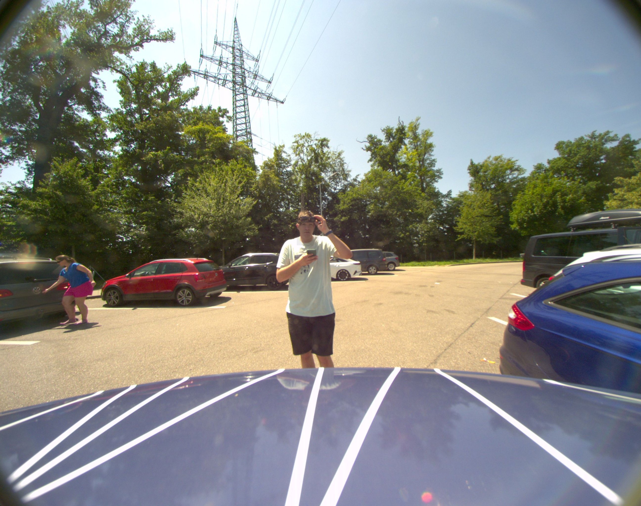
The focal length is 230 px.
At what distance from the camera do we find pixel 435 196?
113 feet

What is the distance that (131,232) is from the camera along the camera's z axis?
62.4ft

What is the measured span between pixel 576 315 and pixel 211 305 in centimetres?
832

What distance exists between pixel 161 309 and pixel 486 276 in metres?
15.8

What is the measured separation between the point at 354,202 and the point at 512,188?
31611mm

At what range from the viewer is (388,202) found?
27.6 metres

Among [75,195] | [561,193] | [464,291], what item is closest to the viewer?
[464,291]

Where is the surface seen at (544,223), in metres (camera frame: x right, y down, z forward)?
(23.99, -3.47, 24.27)

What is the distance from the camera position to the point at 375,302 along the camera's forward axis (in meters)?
7.30

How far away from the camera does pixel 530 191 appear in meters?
26.7

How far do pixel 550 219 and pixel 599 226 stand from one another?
2552 centimetres

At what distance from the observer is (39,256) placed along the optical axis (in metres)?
15.6

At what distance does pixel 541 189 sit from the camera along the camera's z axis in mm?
24291

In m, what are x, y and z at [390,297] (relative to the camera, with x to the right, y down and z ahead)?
(2.49, 1.49, 8.10)

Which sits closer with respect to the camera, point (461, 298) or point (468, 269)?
point (461, 298)

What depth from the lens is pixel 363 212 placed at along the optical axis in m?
32.1

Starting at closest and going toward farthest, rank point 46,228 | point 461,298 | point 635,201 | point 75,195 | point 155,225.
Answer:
point 461,298 < point 46,228 < point 75,195 < point 635,201 < point 155,225

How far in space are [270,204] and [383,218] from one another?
13.6m

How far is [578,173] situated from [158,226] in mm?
77953

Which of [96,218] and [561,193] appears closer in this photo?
[96,218]

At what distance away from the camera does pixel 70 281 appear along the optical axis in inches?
207

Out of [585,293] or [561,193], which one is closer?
[585,293]

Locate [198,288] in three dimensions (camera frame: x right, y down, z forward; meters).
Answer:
(-3.77, 1.01, 6.88)
